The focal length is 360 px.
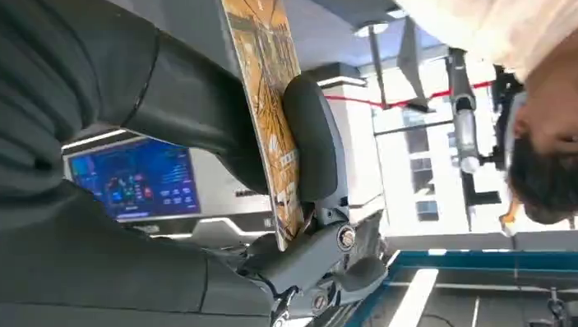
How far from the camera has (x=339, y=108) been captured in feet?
17.83

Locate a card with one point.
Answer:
[269,101]

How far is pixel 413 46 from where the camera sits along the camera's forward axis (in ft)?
11.24

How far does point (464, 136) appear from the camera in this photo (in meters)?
1.68

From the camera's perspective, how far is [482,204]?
17.173ft

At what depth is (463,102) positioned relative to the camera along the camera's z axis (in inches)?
65.88

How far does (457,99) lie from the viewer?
1.69 m
